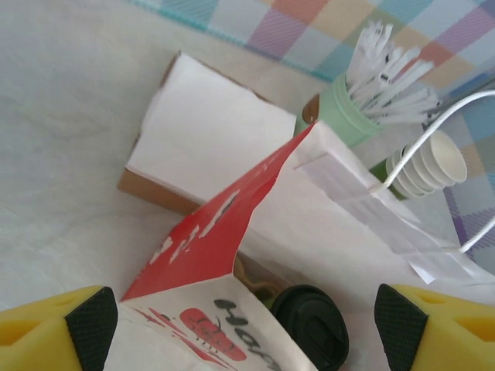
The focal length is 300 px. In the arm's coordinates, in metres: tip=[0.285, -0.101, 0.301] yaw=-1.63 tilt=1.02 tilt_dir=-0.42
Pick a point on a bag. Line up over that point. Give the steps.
Bag: pixel (303, 216)
Spot straight below the gripper: (108, 328)
Gap right in the image: about 0.116 m
Gap up in the image: about 0.084 m
Image right, in the arm's axes = (cos(yaw), sin(yaw)) = (cos(-1.63), sin(-1.63)) = (-0.059, -0.998)
Image up, in the arm's axes = (-sin(yaw), cos(yaw)) = (0.998, -0.059)
Move = gap right * image right + gap up * image up = 0.116 * (-0.059, -0.998) + 0.084 * (0.998, -0.059) = (0.077, -0.121) m
Target = tip + move = (0.285, -0.101) + (0.077, -0.121) = (0.362, -0.222) m
Distance to move = sqrt(0.077^2 + (-0.121)^2) = 0.143 m
Lined up before moving (within 0.02 m)? 0.143 >= 0.02, so no
